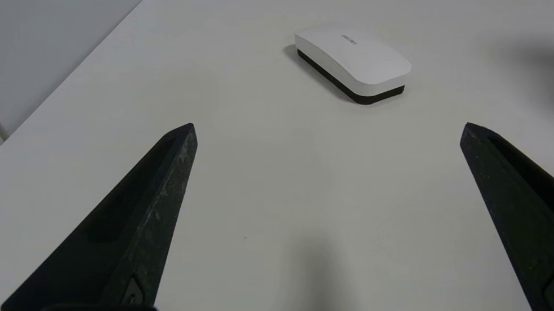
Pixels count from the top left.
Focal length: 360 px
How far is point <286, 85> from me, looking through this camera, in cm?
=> around 37.7 centimeters
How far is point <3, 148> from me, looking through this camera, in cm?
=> around 32.5 centimeters
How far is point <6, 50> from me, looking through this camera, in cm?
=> around 33.2 centimeters
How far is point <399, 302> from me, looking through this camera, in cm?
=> around 21.4 centimeters
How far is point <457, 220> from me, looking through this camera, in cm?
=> around 24.8 centimeters
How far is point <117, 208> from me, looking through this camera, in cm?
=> around 9.4 centimeters
